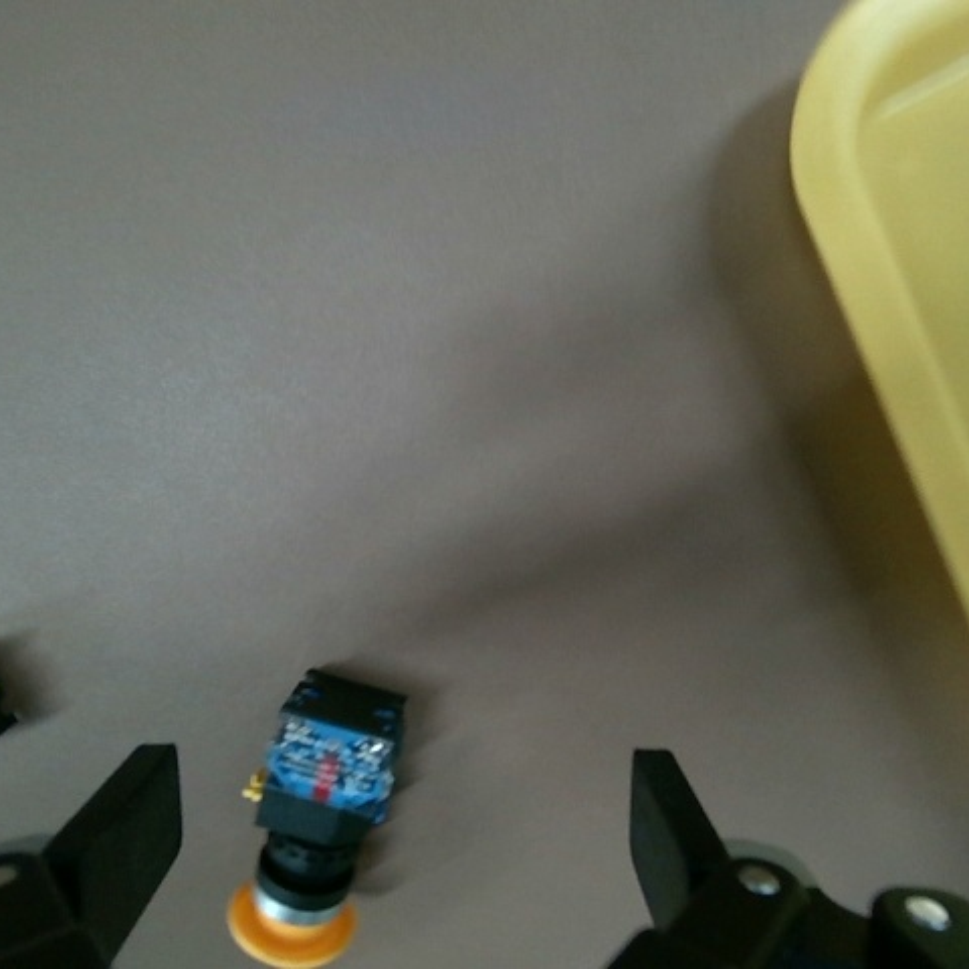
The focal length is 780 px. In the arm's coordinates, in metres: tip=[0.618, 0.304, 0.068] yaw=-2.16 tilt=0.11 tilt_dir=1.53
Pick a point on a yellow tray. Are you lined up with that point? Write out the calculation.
Yellow tray: at (965, 382)
Where the gripper would land: (449, 644)
Offset right in the image ≈ 0.142 m
Offset up in the image ≈ 0.077 m
Image right, in the arm's axes = (cos(yaw), sin(yaw)) = (cos(-2.16), sin(-2.16)) = (-0.556, -0.831)
Image up, in the arm's axes = (-sin(yaw), cos(yaw)) = (0.831, -0.556)
Move = offset right × image right + offset up × image up = 0.142 × (-0.556, -0.831) + 0.077 × (0.831, -0.556) = (-0.015, -0.161) m
New position = tip + move = (0.618, 0.304) + (-0.015, -0.161) = (0.603, 0.143) m
Length of the move = √((-0.015)² + (-0.161)²) = 0.162 m
Lined up (within 0.02 m)? 0.162 ≥ 0.02, so no
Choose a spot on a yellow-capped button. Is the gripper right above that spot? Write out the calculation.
Yellow-capped button: at (317, 808)
Where the gripper would land: (449, 644)
Offset right in the image ≈ -0.034 m
Offset up in the image ≈ -0.038 m
Image right, in the arm's axes = (cos(yaw), sin(yaw)) = (cos(-2.16), sin(-2.16)) = (-0.556, -0.831)
Image up, in the arm's axes = (-sin(yaw), cos(yaw)) = (0.831, -0.556)
Move = offset right × image right + offset up × image up = -0.034 × (-0.556, -0.831) + (-0.038) × (0.831, -0.556) = (-0.013, 0.049) m
New position = tip + move = (0.618, 0.304) + (-0.013, 0.049) = (0.605, 0.353) m
Length of the move = √((-0.013)² + 0.049²) = 0.051 m
Lined up (within 0.02 m)? 0.051 ≥ 0.02, so no
